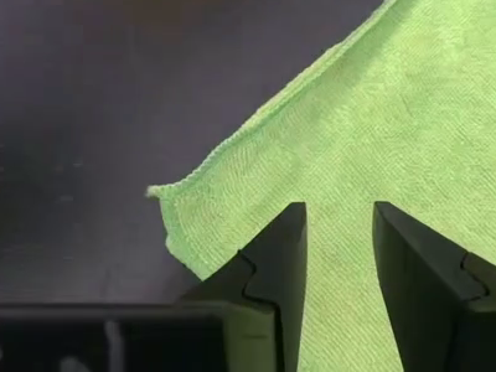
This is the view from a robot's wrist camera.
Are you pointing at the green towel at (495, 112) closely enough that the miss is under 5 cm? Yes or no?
No
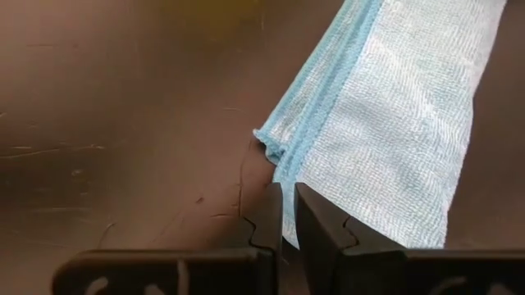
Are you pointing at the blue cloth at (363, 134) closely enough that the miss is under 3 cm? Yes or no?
No
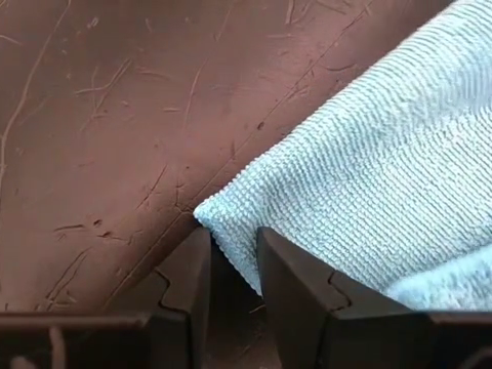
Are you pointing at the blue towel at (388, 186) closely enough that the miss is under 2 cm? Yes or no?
No
